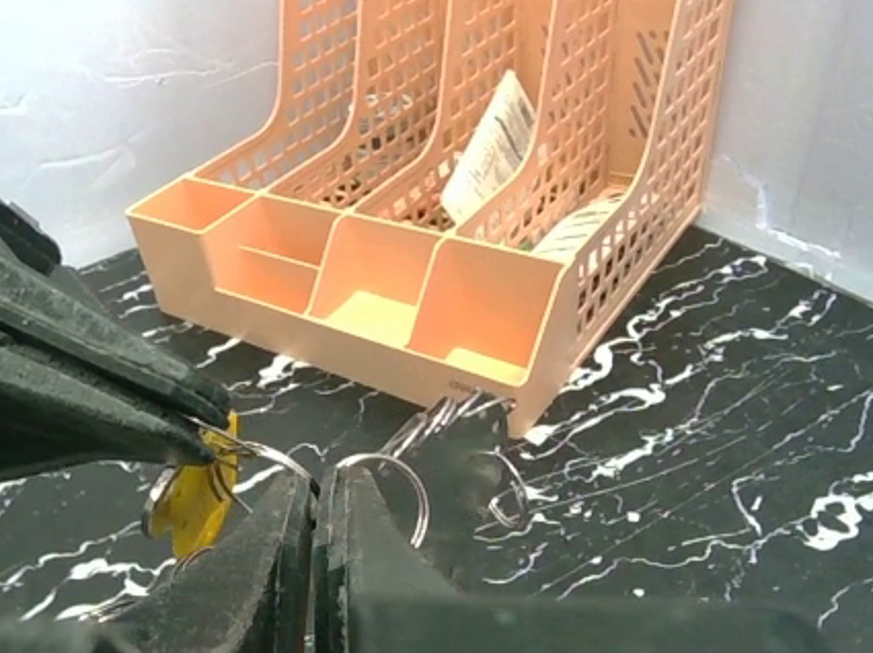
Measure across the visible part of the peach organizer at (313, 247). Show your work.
True size: about 36.3 cm
Edge pixels: (282, 38), (704, 190)
Apparent size = sqrt((704 - 282)^2 + (190 - 38)^2) = 449 px
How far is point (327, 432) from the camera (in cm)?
51.2
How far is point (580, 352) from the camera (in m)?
0.528
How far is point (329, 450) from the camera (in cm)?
49.8
